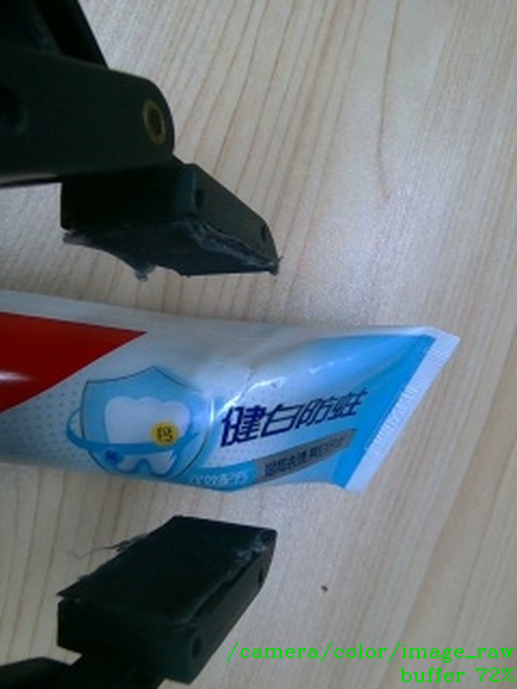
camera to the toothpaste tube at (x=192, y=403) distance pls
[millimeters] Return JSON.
{"estimate_mm": 97}

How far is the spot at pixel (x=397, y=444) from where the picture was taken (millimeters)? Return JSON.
{"estimate_mm": 145}

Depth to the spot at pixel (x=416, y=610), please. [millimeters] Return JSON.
{"estimate_mm": 148}

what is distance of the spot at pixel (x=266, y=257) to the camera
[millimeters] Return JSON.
{"estimate_mm": 95}

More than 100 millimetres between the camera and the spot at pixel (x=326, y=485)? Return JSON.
{"estimate": true}

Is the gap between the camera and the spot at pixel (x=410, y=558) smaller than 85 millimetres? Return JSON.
{"estimate": false}

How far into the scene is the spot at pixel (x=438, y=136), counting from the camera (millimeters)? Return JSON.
{"estimate_mm": 144}

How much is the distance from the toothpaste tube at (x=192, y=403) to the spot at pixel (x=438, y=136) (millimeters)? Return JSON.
{"estimate_mm": 112}

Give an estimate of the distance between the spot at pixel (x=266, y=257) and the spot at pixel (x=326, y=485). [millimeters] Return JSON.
{"estimate_mm": 79}

